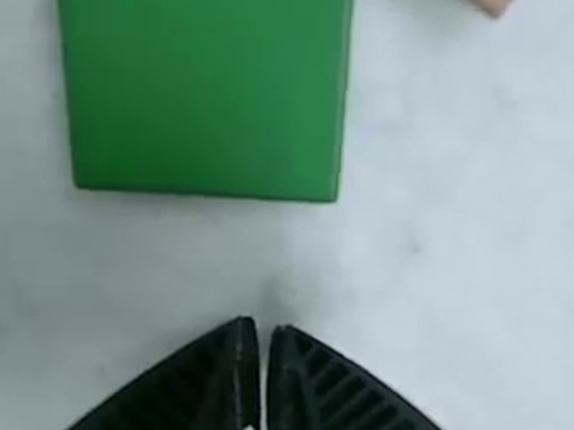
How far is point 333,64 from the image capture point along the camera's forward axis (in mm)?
98

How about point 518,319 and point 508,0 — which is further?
point 518,319

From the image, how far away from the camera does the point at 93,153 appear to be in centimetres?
10.5

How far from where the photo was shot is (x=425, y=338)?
11.7 cm

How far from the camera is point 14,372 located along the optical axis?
4.89 inches

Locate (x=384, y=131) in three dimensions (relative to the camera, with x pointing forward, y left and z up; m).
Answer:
(0.107, -0.014, 0.012)

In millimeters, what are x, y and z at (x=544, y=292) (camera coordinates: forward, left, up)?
(113, -38, -11)

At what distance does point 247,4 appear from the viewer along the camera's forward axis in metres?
0.097

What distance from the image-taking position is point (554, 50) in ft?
0.336

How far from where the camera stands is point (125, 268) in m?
0.117

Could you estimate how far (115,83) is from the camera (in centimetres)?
10.2

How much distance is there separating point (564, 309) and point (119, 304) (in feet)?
0.221

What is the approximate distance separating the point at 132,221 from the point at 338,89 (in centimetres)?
3.7

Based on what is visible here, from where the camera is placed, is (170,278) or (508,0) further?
(170,278)

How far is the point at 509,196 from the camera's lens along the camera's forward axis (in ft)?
0.358

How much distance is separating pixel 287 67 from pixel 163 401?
0.048m

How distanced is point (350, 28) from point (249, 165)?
0.072 feet

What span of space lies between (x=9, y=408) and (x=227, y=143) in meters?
0.060

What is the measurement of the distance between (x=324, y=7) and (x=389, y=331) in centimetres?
4.9

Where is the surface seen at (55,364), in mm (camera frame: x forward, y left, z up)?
(123, 37, -24)
